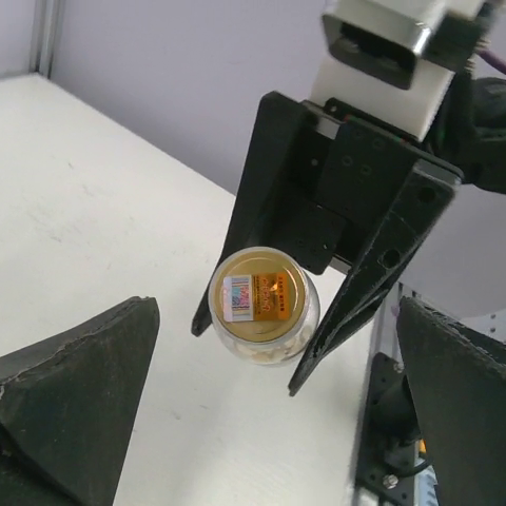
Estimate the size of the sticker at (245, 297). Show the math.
Actual size: about 2.5 cm
Edges: (222, 299), (288, 295)
Size in pixels = sqrt((288 - 222)^2 + (299 - 295)^2) = 66 px
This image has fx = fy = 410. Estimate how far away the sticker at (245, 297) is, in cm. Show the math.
Distance = focal length * actual size / size in pixels = 410 * 2.5 / 66 = 15.5 cm
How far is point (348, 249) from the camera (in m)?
0.24
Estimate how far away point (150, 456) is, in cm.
35.8
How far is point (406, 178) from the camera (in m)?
0.19
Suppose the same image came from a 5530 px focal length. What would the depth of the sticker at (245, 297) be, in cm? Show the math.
Distance = focal length * actual size / size in pixels = 5530 * 2.5 / 66 = 209.5 cm
